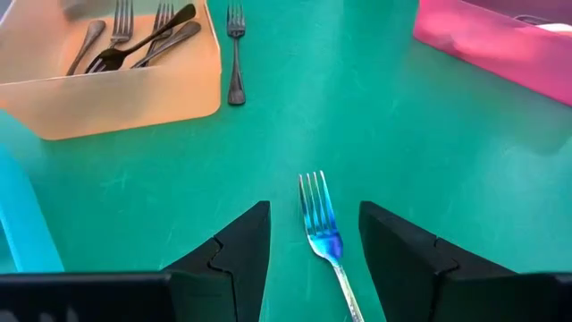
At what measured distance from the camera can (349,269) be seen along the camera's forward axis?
0.21m

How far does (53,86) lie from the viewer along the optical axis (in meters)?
0.22

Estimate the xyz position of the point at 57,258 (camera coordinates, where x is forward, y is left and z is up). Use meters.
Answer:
(0.196, 0.158, -0.065)

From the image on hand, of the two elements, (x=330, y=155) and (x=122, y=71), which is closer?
(x=122, y=71)

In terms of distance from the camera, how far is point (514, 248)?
0.742ft

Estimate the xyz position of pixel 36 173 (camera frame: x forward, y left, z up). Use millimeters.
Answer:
(242, 213, -8)

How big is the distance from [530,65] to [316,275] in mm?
368

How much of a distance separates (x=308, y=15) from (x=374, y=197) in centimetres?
32.8

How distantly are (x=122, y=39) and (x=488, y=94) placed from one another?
0.46m

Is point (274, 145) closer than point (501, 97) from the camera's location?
Yes

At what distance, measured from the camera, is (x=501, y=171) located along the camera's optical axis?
27.5 cm

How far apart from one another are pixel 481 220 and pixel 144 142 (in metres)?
0.30

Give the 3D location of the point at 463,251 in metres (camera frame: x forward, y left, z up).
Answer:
(0.067, -0.041, -0.021)

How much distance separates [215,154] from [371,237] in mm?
200

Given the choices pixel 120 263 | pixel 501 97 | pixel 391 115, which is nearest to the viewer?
pixel 120 263

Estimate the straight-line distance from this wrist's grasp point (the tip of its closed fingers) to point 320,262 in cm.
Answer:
11.5

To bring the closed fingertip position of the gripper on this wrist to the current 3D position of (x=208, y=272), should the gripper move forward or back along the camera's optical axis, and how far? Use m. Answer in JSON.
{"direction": "back", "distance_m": 0.052}

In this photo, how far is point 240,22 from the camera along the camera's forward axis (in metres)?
0.41

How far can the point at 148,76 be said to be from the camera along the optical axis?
235 mm

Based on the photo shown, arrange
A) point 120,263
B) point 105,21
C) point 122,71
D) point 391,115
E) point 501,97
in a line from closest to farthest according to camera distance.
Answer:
point 120,263 → point 122,71 → point 391,115 → point 501,97 → point 105,21

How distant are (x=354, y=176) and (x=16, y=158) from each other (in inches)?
11.61

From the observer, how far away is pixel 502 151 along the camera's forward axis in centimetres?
29.1

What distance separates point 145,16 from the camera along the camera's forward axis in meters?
0.40

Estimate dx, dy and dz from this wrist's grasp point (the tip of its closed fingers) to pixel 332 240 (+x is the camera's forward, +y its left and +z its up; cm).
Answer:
(10.8, -2.2, -3.8)

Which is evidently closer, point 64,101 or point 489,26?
point 64,101

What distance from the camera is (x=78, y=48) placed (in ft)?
1.15

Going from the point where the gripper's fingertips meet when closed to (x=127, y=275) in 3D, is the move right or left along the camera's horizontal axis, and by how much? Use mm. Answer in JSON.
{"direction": "left", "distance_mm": 30}
